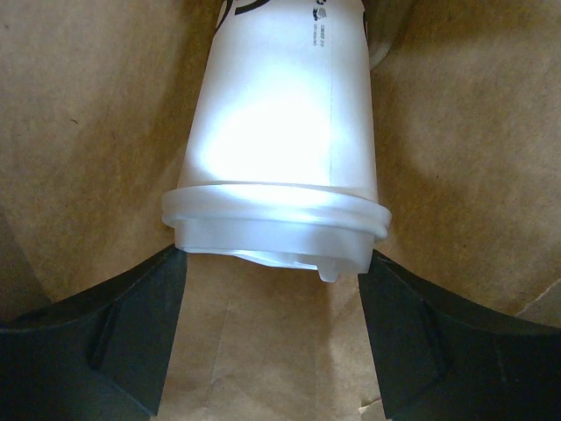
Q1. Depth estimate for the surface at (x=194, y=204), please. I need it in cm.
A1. 10cm

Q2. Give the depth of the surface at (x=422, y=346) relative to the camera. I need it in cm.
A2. 8cm

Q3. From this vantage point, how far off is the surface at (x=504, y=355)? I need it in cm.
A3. 5cm

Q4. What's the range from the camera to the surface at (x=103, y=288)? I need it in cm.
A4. 9cm

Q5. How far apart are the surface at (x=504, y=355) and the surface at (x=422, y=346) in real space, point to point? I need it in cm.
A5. 3cm

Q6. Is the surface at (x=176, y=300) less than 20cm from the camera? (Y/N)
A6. Y

